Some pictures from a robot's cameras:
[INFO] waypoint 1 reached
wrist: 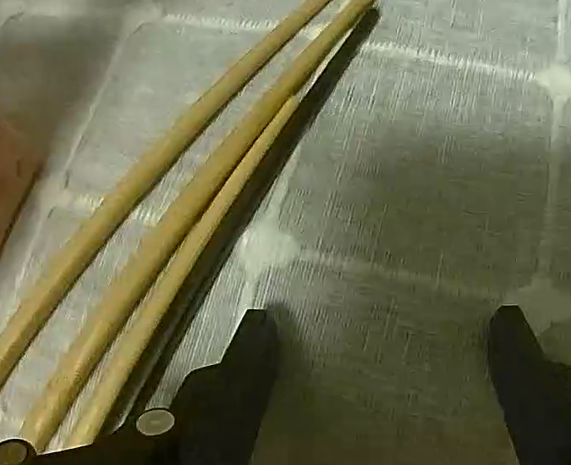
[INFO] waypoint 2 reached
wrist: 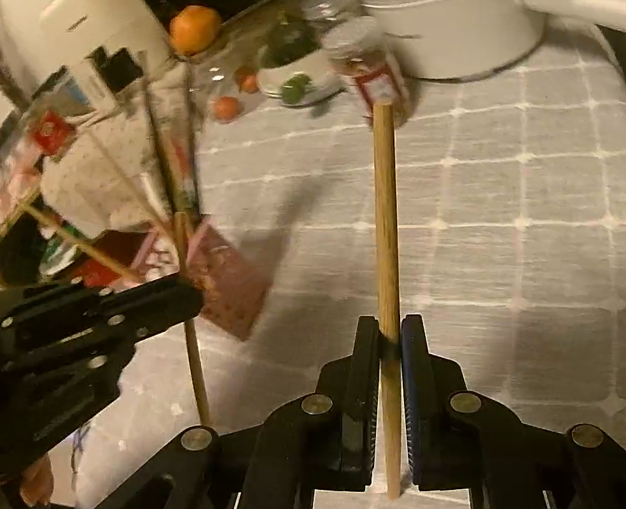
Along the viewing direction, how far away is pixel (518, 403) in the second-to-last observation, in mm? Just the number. 83
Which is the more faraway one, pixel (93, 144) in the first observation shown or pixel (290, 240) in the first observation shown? pixel (93, 144) in the first observation shown
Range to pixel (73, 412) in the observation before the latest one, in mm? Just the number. 130
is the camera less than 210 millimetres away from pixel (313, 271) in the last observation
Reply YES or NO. NO
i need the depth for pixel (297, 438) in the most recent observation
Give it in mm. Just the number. 70
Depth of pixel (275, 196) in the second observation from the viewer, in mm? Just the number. 442
